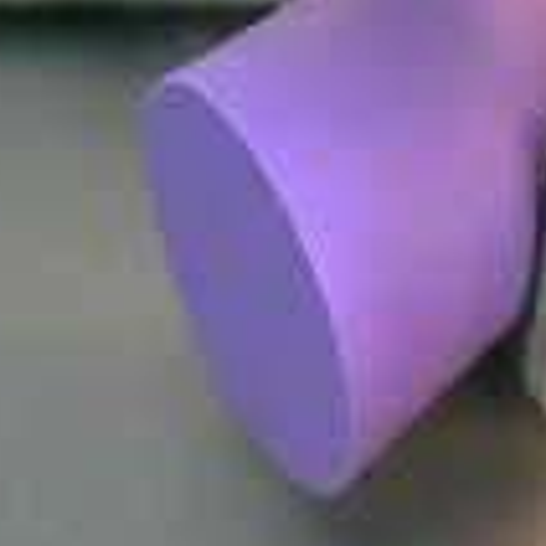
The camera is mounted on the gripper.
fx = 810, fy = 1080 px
Give me the depth of the surface at column 2, row 342. In inches, please. Use a full sentence. The camera sees the surface at column 2, row 342 at a depth of 7.1 inches.
How far is the surface at column 254, row 327 from where the picture was taken? In inches, please. Use a full sentence. The distance between the lens and the surface at column 254, row 327 is 5.1 inches.
How far does the surface at column 291, row 188 sit from the surface at column 69, row 249? In inches, please. Use a full sentence. From the surface at column 69, row 249 to the surface at column 291, row 188 it is 3.8 inches.
i need the depth for the surface at column 69, row 249
In inches, please. Use a full sentence. In camera coordinates, the surface at column 69, row 249 has a depth of 7.7 inches.
For this image, determine the depth of the surface at column 342, row 424. In inches, please. Use a full sentence. The distance from the camera to the surface at column 342, row 424 is 4.6 inches.
